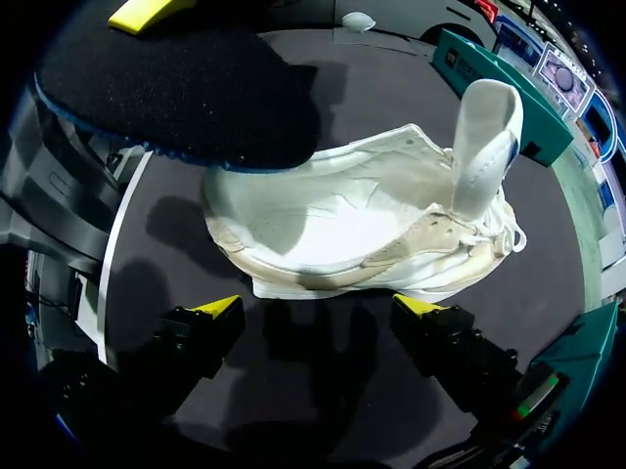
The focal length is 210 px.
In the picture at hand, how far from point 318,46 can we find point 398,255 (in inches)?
24.57

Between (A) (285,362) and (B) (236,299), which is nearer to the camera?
(B) (236,299)

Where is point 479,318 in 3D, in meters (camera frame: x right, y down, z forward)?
(0.178, 0.103, 0.157)

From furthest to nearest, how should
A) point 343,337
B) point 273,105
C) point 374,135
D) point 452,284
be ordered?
point 374,135, point 343,337, point 452,284, point 273,105

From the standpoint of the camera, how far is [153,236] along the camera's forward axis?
0.659 feet

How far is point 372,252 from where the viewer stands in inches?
3.79

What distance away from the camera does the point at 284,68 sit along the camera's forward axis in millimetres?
76

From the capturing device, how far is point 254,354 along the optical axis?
15.4 cm

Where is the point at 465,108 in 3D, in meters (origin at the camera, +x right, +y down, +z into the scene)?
(0.083, -0.065, 0.081)

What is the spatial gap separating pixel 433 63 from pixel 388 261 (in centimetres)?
67.1

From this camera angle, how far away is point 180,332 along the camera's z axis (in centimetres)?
5.6

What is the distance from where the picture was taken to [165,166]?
248mm

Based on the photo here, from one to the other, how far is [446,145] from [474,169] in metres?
0.27

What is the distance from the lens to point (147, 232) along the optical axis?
20.4 centimetres

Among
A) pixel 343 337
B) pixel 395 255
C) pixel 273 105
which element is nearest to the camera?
pixel 273 105

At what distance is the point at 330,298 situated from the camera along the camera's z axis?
175 millimetres

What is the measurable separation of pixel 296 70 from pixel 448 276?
0.45 metres

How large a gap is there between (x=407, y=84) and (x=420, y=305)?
1.441ft

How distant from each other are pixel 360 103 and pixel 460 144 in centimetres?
24.4

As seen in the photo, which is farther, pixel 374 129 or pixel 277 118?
pixel 374 129

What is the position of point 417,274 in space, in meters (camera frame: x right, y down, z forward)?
(0.063, 0.031, 0.117)

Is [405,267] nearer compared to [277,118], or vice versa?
[277,118]

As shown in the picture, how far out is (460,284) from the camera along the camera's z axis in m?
0.14
